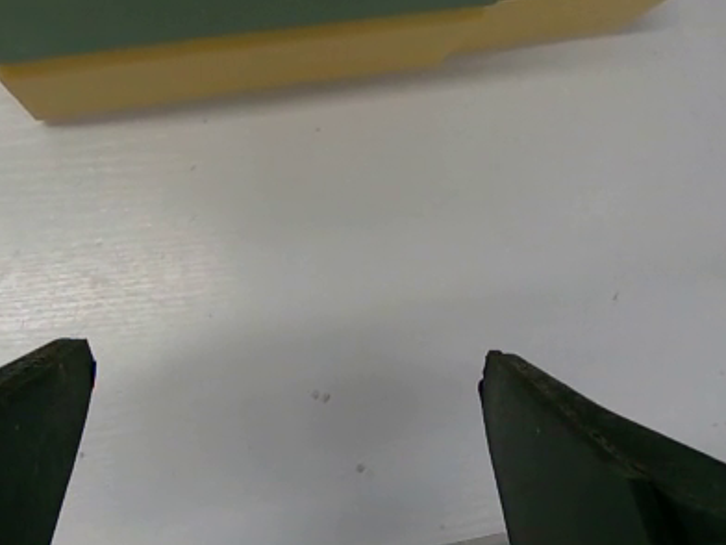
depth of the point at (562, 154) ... 15.3 inches
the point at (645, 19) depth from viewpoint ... 16.0 inches
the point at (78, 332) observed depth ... 13.0 inches
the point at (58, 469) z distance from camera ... 5.1 inches
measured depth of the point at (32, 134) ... 13.0 inches
